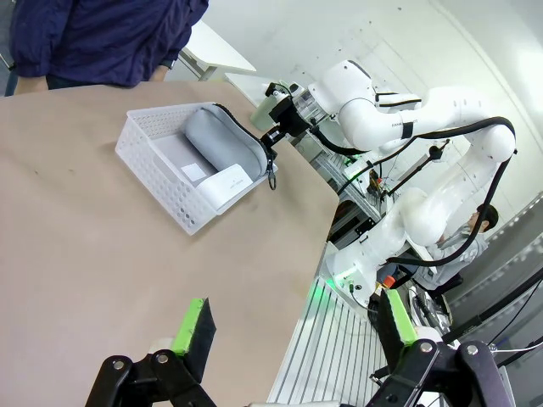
<question>need distance the spot at pixel [426, 217] to the spot at pixel [156, 323]
In centimetres, please.</question>
<answer>70.1</answer>
<question>need distance the spot at pixel [259, 174] to the spot at pixel [284, 329]
In centimetres, please.</question>
<answer>30.2</answer>
<question>need distance the spot at pixel [517, 263] to the spot at pixel [293, 14]
In centimetres, please.</question>
<answer>342.2</answer>
<question>distance camera the spot at pixel [156, 323]
In centimetres, please.</question>
<answer>33.3</answer>
<question>Range to the spot at pixel [426, 217], in centimetres?</question>
<answer>75.2</answer>
